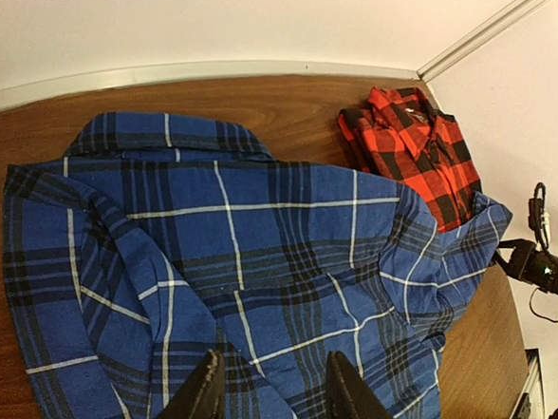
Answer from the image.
**Would the red-and-black check flannel shirt @ 403,141 be too far for the gripper if its fingertips can move just 0.82 m?**
nope

**Where the red-and-black check flannel shirt @ 403,141 currently is, that's where the buttoned blue fabric @ 163,243 should go; what's the move in the camera's left/right, up/down and forward/back directions? Give it in meters. Positive means left and up and forward.**
[-0.249, 0.108, 0.169]

